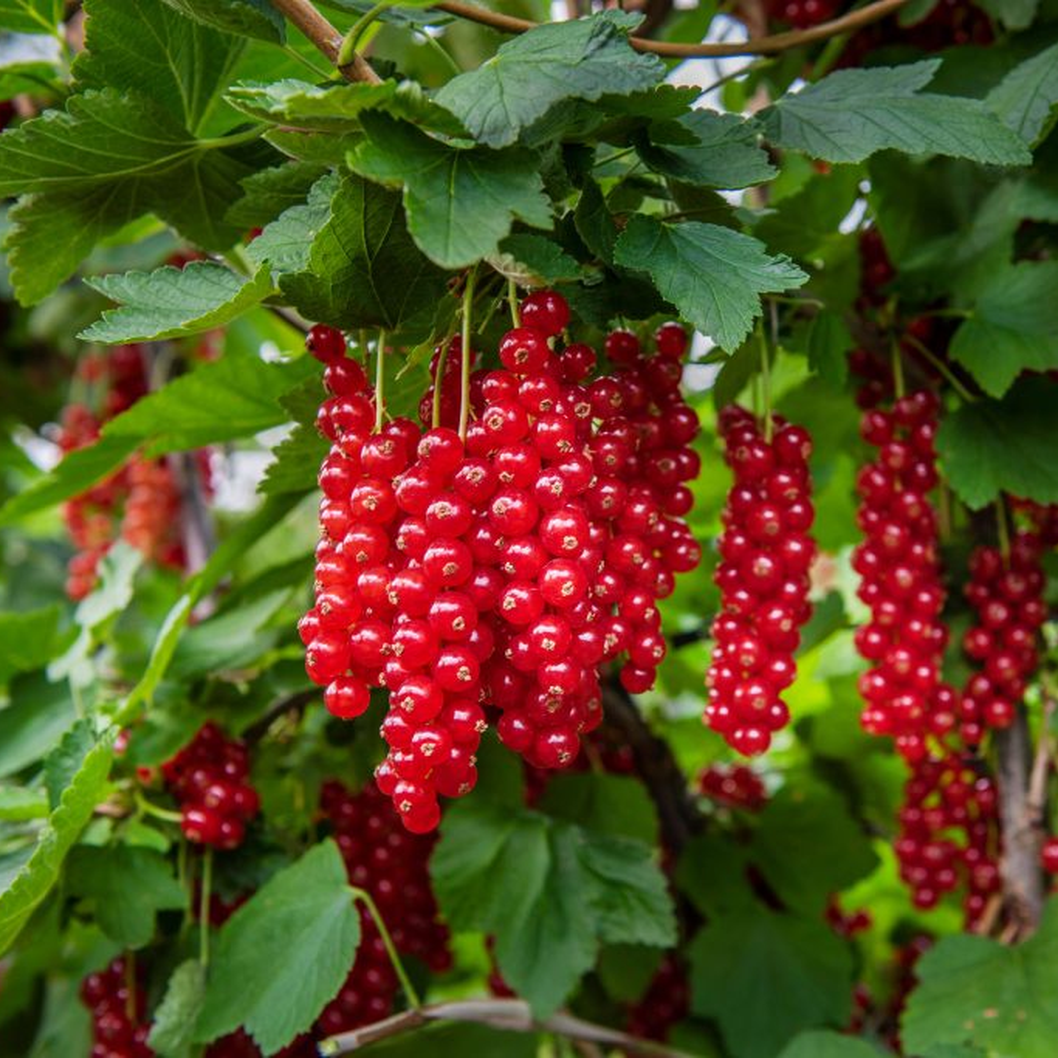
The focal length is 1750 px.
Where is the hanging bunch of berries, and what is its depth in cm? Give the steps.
Position in the image: (501, 547)
Endpoints: (386, 790), (615, 333)
Apparent size = sqrt((615 - 386)**2 + (790 - 333)**2) = 511 px
Physical size ~ 8.8 cm
Distance from the camera = focal length * physical size / apparent size = 1750 * 8.8 / 511 = 30.1 cm
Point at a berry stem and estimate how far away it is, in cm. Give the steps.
Position in the image: (465, 350)
Endpoints: (460, 440), (473, 268)
Apparent size = sqrt((473 - 460)**2 + (440 - 268)**2) = 172 px
Physical size ~ 3.0 cm
Distance from the camera = focal length * physical size / apparent size = 1750 * 3.0 / 172 = 30.5 cm
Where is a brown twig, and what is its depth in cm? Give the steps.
Position in the image: (1020, 831)
Endpoints: (1016, 713), (1024, 934)
Apparent size = sqrt((1024 - 1016)**2 + (934 - 713)**2) = 221 px
Physical size ~ 5.9 cm
Distance from the camera = focal length * physical size / apparent size = 1750 * 5.9 / 221 = 46.7 cm
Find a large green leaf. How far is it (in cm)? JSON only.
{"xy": [24, 886], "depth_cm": 37.4}
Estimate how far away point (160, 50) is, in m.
0.364
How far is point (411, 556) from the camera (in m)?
0.300
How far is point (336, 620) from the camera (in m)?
0.302
